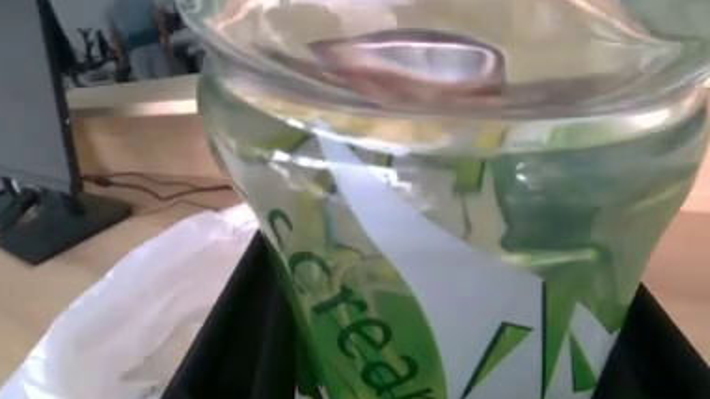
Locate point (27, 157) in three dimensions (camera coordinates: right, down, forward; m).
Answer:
(-0.527, -0.065, 1.011)

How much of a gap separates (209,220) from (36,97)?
1.359 feet

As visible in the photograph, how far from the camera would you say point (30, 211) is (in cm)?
121.2

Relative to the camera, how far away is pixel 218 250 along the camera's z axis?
66.8 cm

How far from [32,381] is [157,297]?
0.143 metres

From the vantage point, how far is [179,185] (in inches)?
43.17

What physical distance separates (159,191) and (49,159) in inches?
8.54

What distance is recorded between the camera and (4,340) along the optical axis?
0.763m

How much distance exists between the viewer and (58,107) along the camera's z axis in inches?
33.63

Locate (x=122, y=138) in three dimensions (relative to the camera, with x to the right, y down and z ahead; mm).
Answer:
(-443, -112, 1195)

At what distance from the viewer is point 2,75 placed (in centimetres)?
100.4

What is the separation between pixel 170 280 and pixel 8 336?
0.290 metres

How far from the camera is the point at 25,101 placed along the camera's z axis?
0.944m

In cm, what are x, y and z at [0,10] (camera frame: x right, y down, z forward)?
(-52.5, -27.9, 95.0)

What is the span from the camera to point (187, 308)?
2.086ft

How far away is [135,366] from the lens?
22.76 inches
